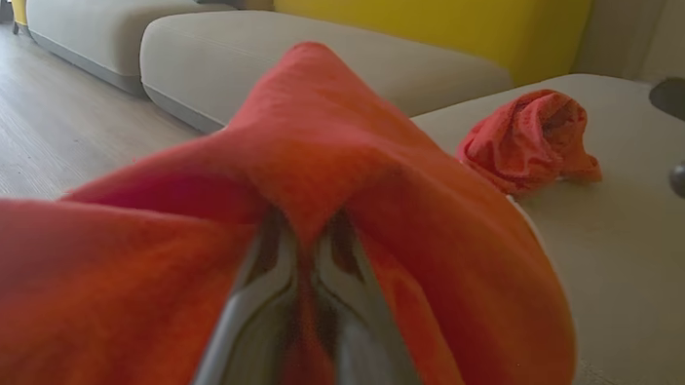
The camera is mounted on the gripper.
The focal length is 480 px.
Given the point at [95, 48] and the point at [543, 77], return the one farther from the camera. The point at [95, 48] lies farther out.
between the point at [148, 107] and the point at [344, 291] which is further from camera I'd go with the point at [148, 107].
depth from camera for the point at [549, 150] It's roughly 0.49 m from the lens.
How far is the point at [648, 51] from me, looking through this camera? 1.45 m.
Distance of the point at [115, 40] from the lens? Its depth is about 1.59 m.
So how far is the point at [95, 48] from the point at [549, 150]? About 1.73 m.
